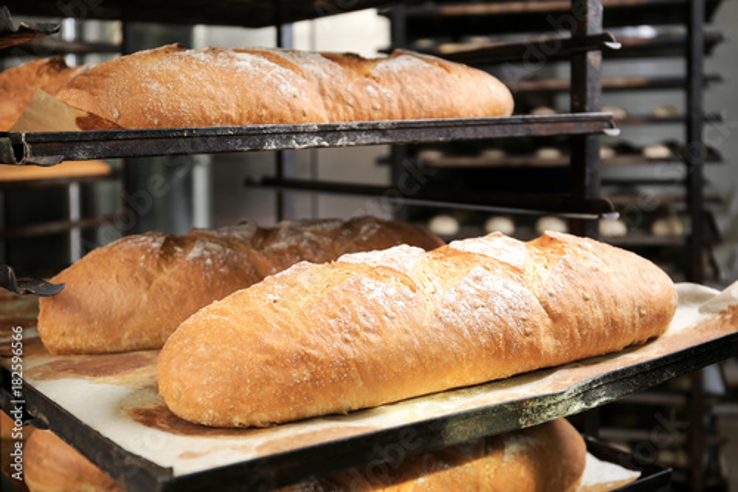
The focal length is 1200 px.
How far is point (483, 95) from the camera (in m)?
1.123
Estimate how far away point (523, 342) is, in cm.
94.1
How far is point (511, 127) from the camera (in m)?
1.025
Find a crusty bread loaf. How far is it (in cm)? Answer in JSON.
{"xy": [406, 327], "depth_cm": 90.7}
